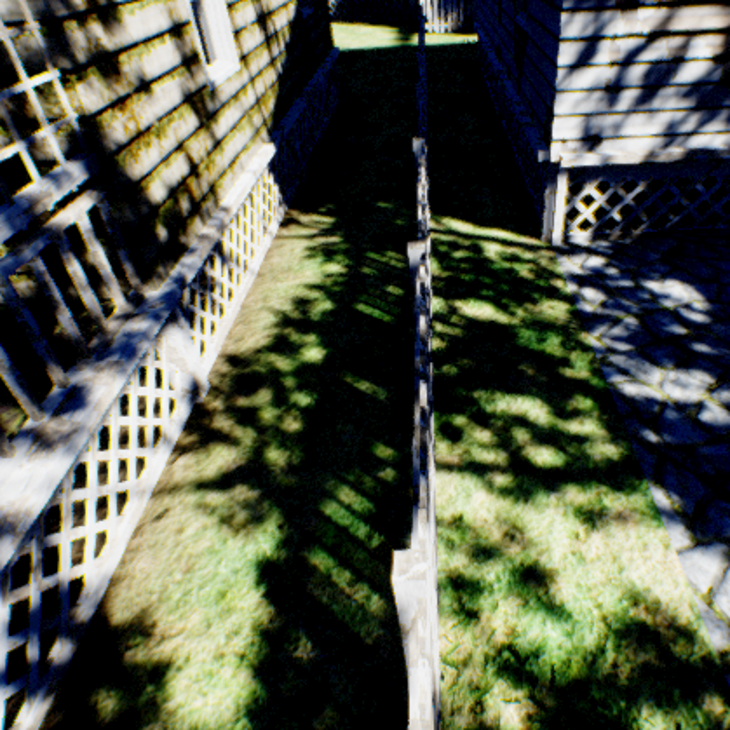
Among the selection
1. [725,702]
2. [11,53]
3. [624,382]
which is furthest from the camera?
[624,382]

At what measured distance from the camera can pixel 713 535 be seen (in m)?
3.25

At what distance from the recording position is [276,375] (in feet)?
16.7

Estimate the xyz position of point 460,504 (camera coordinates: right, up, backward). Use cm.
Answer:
(66, -94, -373)

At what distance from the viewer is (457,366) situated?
486 centimetres

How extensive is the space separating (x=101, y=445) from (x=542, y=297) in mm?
4181

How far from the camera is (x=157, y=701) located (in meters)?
3.08

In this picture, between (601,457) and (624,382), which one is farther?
(624,382)

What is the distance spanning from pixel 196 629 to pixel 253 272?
409 centimetres

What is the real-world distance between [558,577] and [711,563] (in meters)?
0.92

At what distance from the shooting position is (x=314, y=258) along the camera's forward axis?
6780mm

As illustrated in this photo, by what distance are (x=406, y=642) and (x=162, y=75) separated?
14.2 feet

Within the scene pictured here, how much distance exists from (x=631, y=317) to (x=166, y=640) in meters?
4.52

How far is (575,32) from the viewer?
16.4 ft

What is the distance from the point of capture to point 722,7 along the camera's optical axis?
15.5 feet

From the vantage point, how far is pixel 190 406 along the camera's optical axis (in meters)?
4.86

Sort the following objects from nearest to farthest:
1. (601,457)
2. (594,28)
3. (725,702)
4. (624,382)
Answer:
(725,702), (601,457), (624,382), (594,28)

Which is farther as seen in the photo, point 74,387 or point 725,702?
point 74,387

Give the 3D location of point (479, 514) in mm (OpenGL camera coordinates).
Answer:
(778, -990, -3645)

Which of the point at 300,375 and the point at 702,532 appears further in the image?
the point at 300,375

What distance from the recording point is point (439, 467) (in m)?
4.00

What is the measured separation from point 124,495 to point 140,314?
1296mm

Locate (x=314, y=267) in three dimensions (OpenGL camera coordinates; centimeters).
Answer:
(-55, 114, -661)
